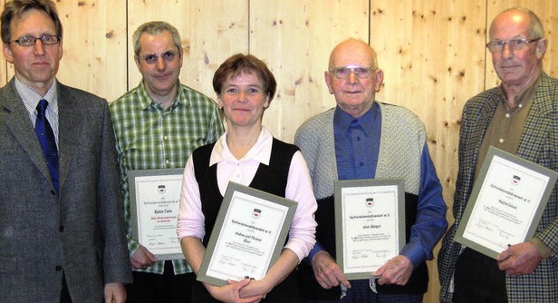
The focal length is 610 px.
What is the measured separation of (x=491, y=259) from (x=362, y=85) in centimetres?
101

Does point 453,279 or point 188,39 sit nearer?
point 453,279

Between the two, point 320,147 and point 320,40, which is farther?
point 320,40

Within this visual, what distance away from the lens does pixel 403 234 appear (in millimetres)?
2844

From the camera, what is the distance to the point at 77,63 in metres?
4.05

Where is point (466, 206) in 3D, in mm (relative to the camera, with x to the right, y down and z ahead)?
(900, 264, 2930)

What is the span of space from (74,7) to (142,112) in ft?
4.19

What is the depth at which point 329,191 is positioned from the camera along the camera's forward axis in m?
2.90

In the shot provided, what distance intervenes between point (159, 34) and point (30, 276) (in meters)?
1.40

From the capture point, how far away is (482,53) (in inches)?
169

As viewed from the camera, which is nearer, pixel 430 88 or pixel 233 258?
pixel 233 258

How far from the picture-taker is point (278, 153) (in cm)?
262

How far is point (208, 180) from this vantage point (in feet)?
8.58

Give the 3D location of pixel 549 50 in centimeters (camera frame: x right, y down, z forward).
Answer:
(192, -72, 432)

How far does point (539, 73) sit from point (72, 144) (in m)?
2.20

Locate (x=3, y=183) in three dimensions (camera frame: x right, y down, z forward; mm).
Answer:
(-1110, 129, 2442)

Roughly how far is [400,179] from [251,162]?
711mm

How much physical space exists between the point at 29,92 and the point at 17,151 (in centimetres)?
29

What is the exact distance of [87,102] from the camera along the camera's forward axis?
107 inches

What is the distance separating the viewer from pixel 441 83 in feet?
14.0

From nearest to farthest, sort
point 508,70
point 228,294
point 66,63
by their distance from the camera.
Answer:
point 228,294
point 508,70
point 66,63

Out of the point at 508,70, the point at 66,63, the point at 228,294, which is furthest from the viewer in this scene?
the point at 66,63

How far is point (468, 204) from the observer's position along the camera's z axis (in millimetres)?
2840
